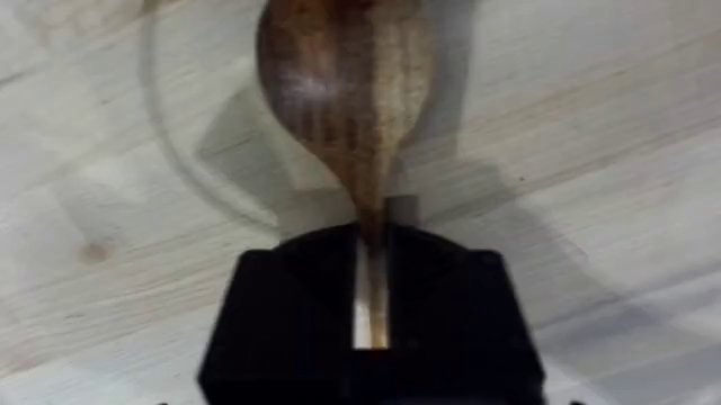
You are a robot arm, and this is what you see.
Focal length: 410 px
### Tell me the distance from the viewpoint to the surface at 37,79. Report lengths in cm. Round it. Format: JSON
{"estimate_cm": 17}

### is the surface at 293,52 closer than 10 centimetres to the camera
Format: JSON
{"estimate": false}

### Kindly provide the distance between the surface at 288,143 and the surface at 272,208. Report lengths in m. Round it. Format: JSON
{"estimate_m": 0.03}

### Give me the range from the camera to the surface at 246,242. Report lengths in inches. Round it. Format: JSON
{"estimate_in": 8}

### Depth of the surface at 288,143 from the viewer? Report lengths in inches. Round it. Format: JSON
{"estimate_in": 7}

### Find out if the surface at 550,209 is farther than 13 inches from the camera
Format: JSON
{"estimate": false}

